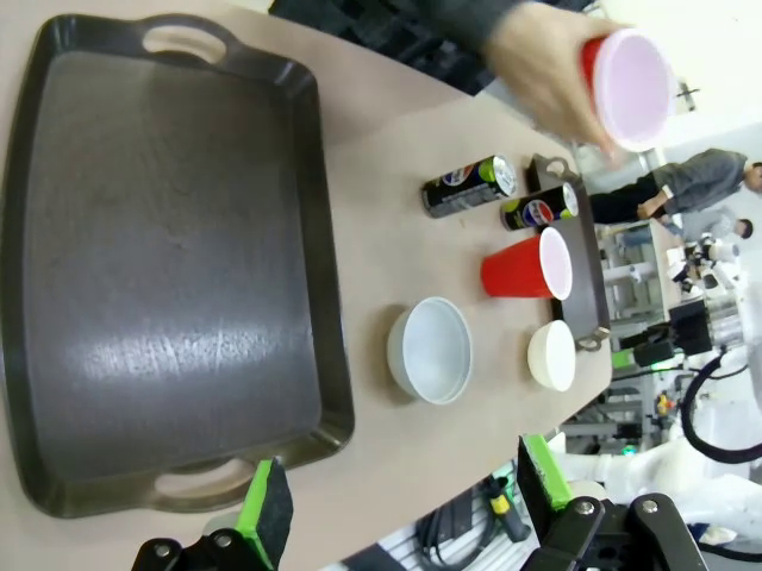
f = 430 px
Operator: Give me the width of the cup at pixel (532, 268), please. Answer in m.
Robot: 0.076
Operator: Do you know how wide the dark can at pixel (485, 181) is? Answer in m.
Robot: 0.046
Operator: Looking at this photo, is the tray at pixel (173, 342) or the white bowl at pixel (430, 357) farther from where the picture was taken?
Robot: white bowl
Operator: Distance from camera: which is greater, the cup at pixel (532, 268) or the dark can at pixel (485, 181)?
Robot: cup
